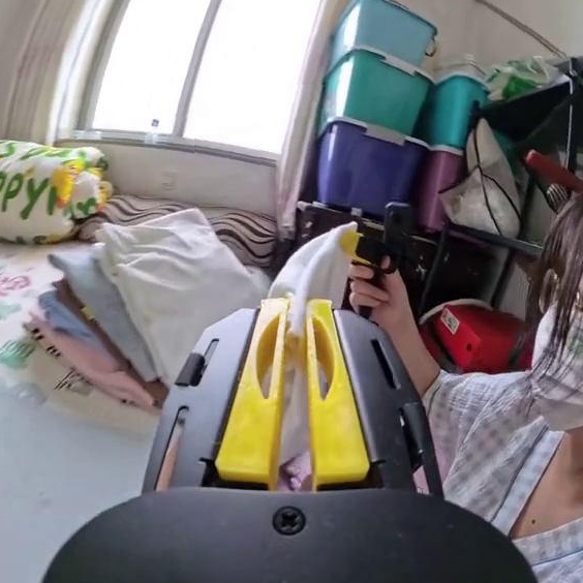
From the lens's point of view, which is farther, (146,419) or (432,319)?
(432,319)

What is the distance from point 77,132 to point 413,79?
2.08m

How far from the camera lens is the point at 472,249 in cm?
118.2

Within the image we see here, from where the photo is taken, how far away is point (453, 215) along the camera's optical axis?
3.378 ft

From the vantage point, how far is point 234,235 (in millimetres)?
1522

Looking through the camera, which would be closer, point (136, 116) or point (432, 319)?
point (432, 319)

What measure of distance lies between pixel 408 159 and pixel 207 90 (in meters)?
1.41

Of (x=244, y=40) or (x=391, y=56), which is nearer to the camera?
(x=391, y=56)

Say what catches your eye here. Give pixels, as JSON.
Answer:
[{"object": "white cloth", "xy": [310, 273]}, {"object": "window", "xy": [201, 56]}]

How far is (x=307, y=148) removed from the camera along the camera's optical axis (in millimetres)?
1409

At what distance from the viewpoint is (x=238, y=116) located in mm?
1690

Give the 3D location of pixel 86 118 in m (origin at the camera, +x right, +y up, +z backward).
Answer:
(-1.521, 1.274, -1.598)

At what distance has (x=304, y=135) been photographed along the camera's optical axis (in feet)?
4.67

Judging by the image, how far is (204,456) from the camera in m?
0.06

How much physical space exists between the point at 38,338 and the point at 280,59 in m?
2.00

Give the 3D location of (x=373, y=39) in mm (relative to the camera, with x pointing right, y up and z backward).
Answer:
(349, 1094, -947)

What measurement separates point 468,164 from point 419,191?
0.27 m

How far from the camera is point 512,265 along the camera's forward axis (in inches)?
43.26
